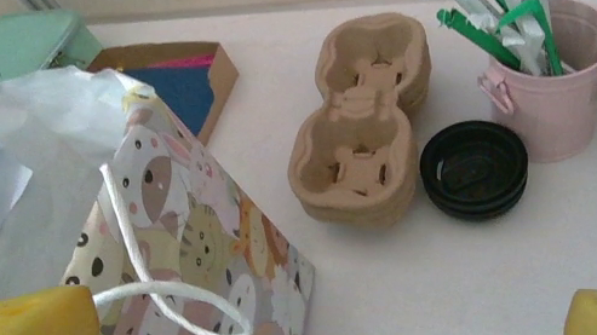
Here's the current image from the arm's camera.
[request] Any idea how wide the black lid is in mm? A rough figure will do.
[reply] 88
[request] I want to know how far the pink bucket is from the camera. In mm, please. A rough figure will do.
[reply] 381
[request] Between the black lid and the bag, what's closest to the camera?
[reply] bag
